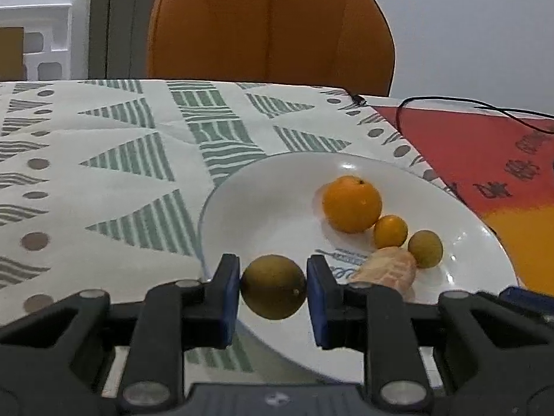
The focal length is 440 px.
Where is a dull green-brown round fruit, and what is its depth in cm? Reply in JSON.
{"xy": [271, 282], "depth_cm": 12.9}
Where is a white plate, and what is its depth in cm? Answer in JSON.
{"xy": [268, 208], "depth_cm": 30.1}
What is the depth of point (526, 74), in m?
0.856
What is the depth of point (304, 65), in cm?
82.7
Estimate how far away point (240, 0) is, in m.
0.727
